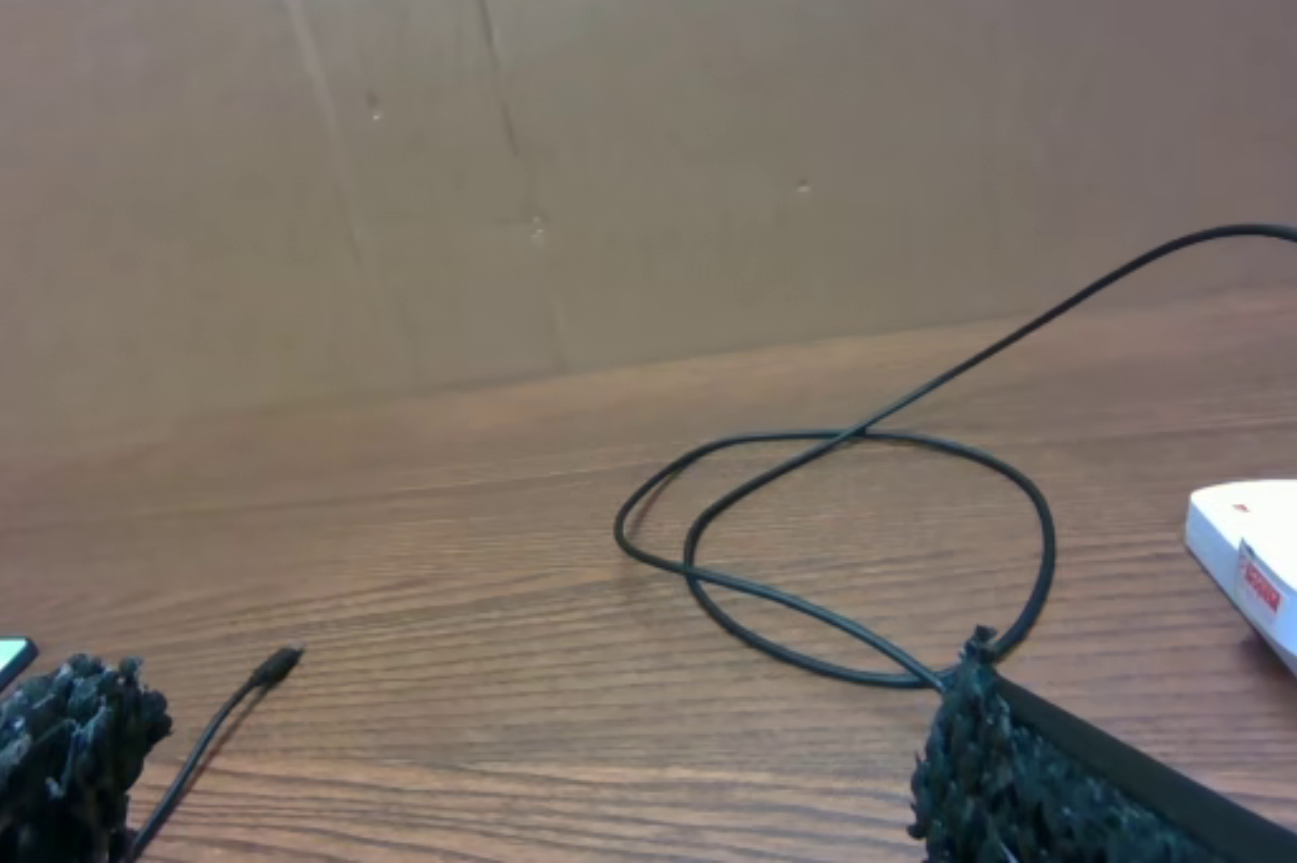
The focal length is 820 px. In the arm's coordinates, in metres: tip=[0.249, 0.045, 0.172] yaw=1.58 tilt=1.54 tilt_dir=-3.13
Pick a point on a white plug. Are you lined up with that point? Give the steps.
White plug: pixel (1270, 531)
Where the gripper would land if it went straight down: below the image
Error right in the image ~ 0.224 m
Error up in the image ~ 0.163 m
Image right, in the arm's axes = (cos(yaw), sin(yaw)) = (cos(1.58), sin(1.58)) = (-0.009, 1.000)
Image up, in the arm's axes = (-sin(yaw), cos(yaw)) = (-1.000, -0.009)
Move = error right * image right + error up * image up = 0.224 * (-0.009, 1.000) + 0.163 * (-1.000, -0.009) = (-0.165, 0.223) m
New position = tip + move = (0.249, 0.045) + (-0.165, 0.223) = (0.084, 0.268) m
Distance to move = sqrt((-0.165)**2 + 0.223**2) = 0.277 m
Lined up (within 0.02 m)? 0.277 >= 0.02, so no
